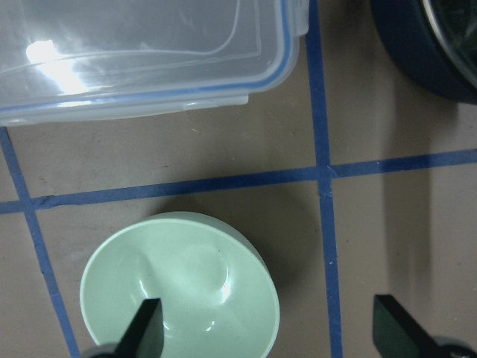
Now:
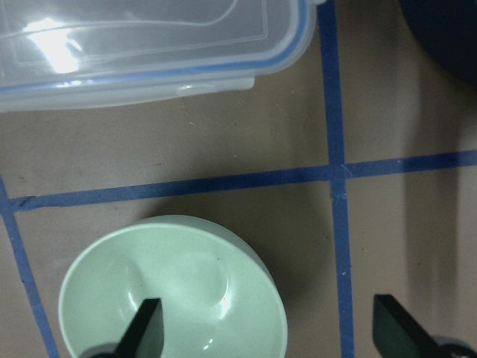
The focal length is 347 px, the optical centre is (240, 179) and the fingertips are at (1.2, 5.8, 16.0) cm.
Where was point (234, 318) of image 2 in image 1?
[233, 303]
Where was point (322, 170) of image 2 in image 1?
[310, 171]
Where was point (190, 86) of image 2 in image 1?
[194, 103]
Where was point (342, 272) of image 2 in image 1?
[329, 262]
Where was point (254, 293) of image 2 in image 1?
[251, 281]
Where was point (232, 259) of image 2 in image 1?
[231, 251]
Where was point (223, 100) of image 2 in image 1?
[222, 110]
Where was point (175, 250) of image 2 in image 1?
[180, 243]
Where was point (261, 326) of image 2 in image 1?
[257, 310]
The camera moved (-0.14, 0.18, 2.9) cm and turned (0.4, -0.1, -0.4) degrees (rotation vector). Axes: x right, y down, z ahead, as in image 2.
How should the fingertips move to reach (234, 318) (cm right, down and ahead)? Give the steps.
Match in image 1: (233, 303)
Lens distortion: small
Without the rotation = (233, 303) rotated by (-0.4, 0.1, 0.4) degrees = (233, 306)
Parallax in y = 306 - 318 = -12 px
Pixels from centre = 306 - 179 = 127 px
Depth = (focal length * move down - pixels from centre * move ahead) / parallax = (347 * 0.18 - 127 * 2.9) / (-12) = (62.46 - 368.3) / (-12) = -305.84 / (-12) = 25.5 cm
Right of the camera = (x - centre x) * depth / focal length = (234 - 240) * 25.5 / 347 = -0.4 cm
Down from the camera = (y - centre y) * depth / focal length = (318 - 179) * 25.5 / 347 = 10.2 cm
Offset = (right, down, depth) - fingertips = (-0.4, 10.2, 25.5) - (1.2, 5.8, 16.0) = (-1.6, 4.4, 9.5) cm
Between the fingers? no
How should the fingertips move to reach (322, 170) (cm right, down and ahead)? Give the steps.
Match in image 1: (310, 171)
Lens distortion: small
Without the rotation = (310, 171) rotated by (-0.4, 0.1, 0.4) degrees = (311, 174)
Parallax in x = 311 - 322 = -11 px
Pixels from centre = 311 - 240 = 71 px
Depth = (focal length * move right - pixels from centre * move ahead) / parallax = (347 * (-0.14) - 71 * 2.9) / (-11) = (-48.58 - 205.9) / (-11) = -254.48 / (-11) = 23.1 cm
Right of the camera = (x - centre x) * depth / focal length = (322 - 240) * 23.1 / 347 = 5.5 cm
Down from the camera = (y - centre y) * depth / focal length = (170 - 179) * 23.1 / 347 = -0.6 cm
Offset = (right, down, depth) - fingertips = (5.5, -0.6, 23.1) - (1.2, 5.8, 16.0) = (4.3, -6.4, 7.1) cm
Between the fingers? no
